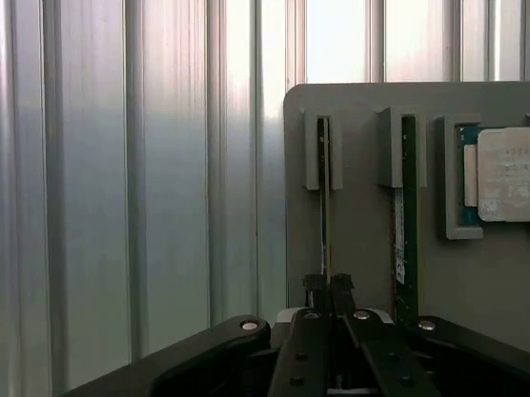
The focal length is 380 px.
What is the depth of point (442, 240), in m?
0.183
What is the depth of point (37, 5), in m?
0.181
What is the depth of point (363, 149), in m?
0.181
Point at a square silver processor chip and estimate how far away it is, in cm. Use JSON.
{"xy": [518, 158], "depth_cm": 17.0}
